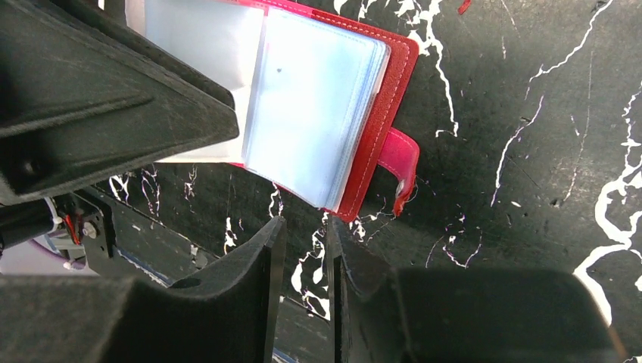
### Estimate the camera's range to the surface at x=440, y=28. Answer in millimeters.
145

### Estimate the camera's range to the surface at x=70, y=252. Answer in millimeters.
412

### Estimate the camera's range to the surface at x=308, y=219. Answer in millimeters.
216

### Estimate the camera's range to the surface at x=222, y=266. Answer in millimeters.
87

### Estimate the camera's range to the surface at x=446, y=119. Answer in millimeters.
157

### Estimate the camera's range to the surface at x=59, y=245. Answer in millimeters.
410

